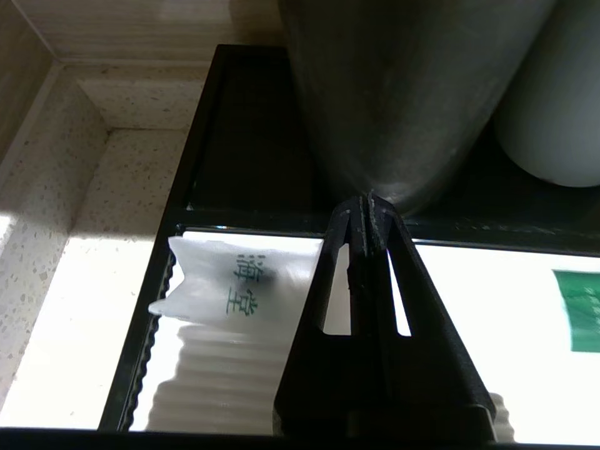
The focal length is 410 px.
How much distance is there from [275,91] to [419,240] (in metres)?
0.107

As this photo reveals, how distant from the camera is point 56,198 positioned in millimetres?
249

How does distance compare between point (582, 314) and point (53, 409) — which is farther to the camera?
point (53, 409)

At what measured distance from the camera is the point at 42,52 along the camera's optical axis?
9.94 inches

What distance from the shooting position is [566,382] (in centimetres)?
12.5

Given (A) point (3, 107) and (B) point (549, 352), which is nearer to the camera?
(B) point (549, 352)

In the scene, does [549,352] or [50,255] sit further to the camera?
[50,255]

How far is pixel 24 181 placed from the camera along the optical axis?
23.1cm

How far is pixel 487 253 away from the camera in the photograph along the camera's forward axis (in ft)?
0.500

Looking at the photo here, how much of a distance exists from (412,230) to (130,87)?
201 mm

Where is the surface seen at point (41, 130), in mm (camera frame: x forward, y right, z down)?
(242, -146, -53)

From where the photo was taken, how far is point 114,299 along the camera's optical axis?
0.777 ft

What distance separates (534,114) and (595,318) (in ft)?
0.261

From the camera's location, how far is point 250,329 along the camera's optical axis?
149 millimetres

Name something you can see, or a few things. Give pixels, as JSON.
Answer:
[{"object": "black tumbler", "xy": [392, 94]}, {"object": "frosted pouch", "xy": [224, 294]}]

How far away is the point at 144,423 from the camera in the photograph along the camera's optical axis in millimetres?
144

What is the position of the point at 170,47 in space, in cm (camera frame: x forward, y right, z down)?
(24.8, -7.6, -10.5)

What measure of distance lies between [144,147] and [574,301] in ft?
0.869
